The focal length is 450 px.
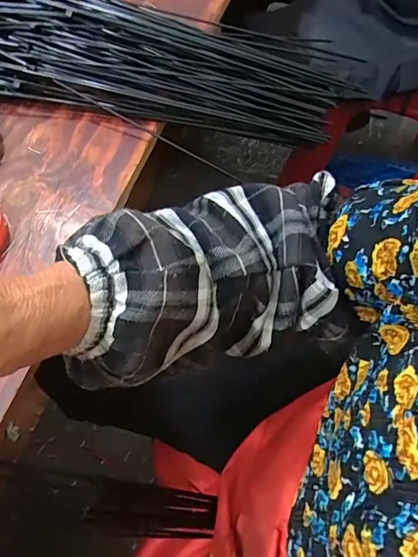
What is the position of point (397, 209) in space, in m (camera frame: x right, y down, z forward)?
(0.104, -0.039, 0.255)

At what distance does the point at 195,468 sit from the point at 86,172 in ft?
1.23

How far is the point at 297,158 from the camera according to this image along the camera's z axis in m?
1.32

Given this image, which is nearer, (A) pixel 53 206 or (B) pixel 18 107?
(A) pixel 53 206

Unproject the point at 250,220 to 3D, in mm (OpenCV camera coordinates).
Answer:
(26, -36, 282)

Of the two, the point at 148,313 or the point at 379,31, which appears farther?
the point at 379,31

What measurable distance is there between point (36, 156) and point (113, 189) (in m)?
0.09

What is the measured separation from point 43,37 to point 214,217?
12.36 inches

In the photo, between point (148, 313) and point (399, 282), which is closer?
point (148, 313)

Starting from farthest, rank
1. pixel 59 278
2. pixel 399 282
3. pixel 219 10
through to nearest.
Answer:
pixel 219 10
pixel 399 282
pixel 59 278

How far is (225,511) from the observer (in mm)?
428

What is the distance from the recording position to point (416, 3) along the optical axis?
0.68m

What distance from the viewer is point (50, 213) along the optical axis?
1.310 ft

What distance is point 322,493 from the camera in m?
0.30

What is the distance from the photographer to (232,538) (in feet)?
1.37

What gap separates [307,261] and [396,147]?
56.04 inches

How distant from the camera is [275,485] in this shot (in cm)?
37.8

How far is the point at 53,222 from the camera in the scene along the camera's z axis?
39.5cm

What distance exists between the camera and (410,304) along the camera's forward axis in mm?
240

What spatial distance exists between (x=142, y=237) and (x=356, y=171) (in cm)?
128.7

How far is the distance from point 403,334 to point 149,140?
292 mm

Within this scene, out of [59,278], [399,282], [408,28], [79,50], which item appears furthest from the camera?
[408,28]

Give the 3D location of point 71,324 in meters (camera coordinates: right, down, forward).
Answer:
(-0.064, 0.021, 0.210)
